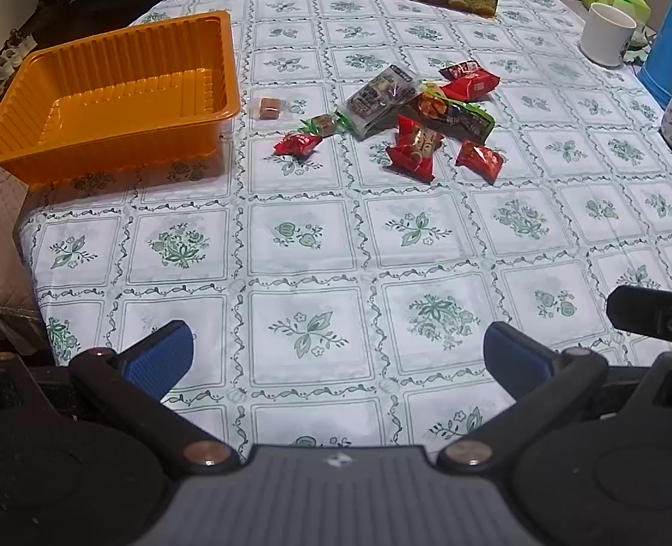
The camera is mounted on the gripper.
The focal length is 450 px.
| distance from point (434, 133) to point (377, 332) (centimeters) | 20.4 |
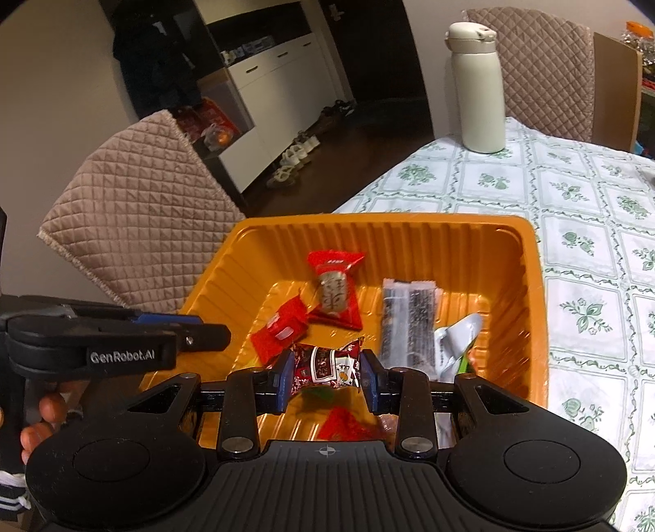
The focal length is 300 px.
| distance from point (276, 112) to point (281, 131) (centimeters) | 15.5 |
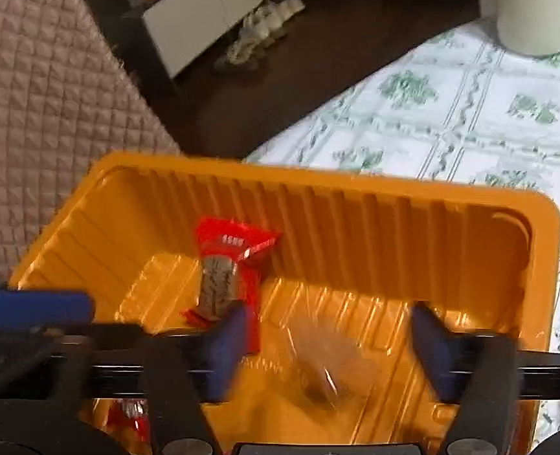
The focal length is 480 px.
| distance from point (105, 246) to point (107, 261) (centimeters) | 0.9 |
